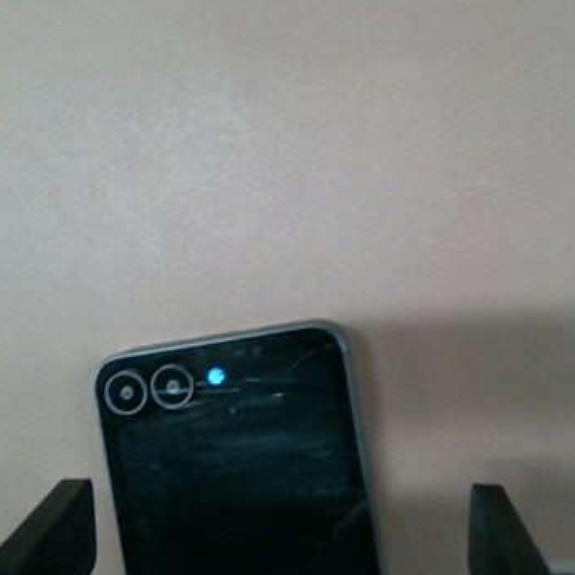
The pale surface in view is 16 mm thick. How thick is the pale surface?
The pale surface is 16 mm thick.
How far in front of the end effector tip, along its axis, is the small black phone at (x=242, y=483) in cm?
1.4 cm
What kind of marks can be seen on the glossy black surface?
Light scratches and streaks
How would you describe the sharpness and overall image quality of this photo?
The photo is somewhat soft and grainy.
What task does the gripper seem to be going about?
Reaching to pick up a phone
